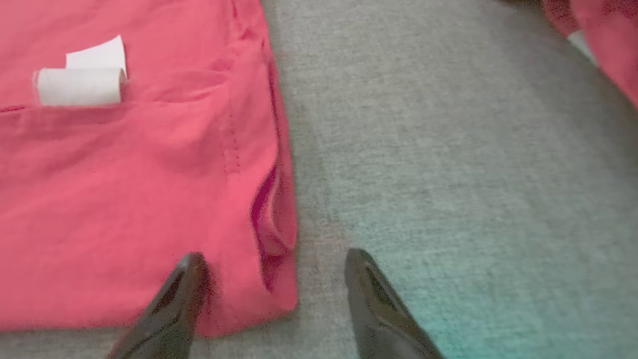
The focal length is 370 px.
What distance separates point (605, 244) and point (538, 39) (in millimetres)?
90

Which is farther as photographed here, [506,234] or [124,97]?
[124,97]

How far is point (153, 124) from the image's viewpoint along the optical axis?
14.3 cm

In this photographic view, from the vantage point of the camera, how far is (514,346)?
0.296 ft

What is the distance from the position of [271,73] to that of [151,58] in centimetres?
6.3

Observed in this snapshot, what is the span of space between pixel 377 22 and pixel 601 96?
0.09m

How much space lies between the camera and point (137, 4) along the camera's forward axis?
0.654ft

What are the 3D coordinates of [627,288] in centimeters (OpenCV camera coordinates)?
(7.7, 2.7, 9.8)

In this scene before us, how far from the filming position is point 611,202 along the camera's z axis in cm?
11.4

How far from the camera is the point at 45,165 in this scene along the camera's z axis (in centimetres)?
13.7

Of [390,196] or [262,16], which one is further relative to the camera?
[262,16]

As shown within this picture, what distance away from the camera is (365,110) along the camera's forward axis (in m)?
0.14

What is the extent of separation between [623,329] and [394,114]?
88 millimetres

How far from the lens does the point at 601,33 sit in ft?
0.38

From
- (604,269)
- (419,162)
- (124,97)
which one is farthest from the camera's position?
(124,97)

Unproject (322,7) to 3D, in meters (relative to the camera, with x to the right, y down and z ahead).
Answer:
(0.001, -0.078, 0.185)

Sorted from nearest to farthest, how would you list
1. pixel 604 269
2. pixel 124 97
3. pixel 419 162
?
pixel 604 269, pixel 419 162, pixel 124 97

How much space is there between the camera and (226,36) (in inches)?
6.91

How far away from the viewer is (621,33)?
11.4cm

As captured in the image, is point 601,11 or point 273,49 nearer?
point 601,11

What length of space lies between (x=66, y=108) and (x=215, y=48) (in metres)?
0.07

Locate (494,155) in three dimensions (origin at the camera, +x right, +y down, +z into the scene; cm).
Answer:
(5.4, -0.7, 12.6)

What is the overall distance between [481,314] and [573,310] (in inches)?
0.86
